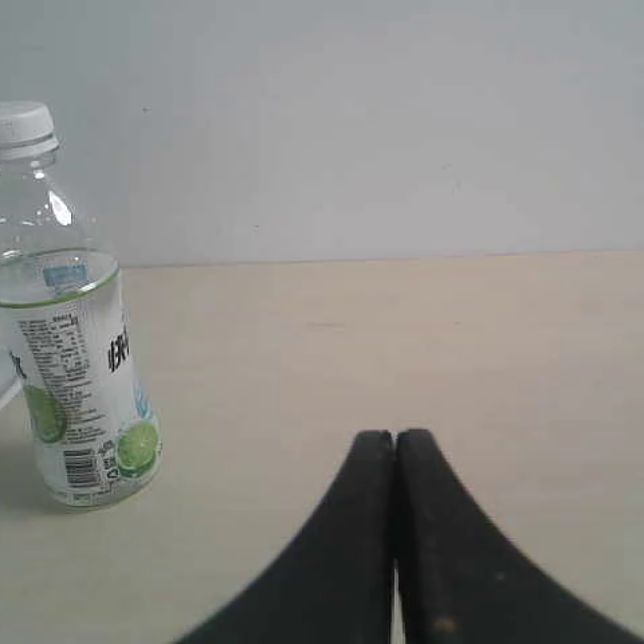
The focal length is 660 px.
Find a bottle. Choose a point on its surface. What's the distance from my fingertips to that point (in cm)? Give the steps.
Where the fingertips would meet: at (394, 480), depth ≈ 12.0 cm
Bottle: at (67, 337), depth ≈ 33.2 cm
Forward = object depth - fingertip depth = 33.2 - 12.0 = 21.2 cm
Right of the fingertips ≈ -16.0 cm
Down from the fingertips ≈ -1.3 cm
Straight-line distance = √(forward² + right² + down²) = √(21.2² + (-16.0)² + (-1.3)²) = 26.6 cm
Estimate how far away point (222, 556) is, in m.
0.336
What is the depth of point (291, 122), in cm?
62.2
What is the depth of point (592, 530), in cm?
35.0
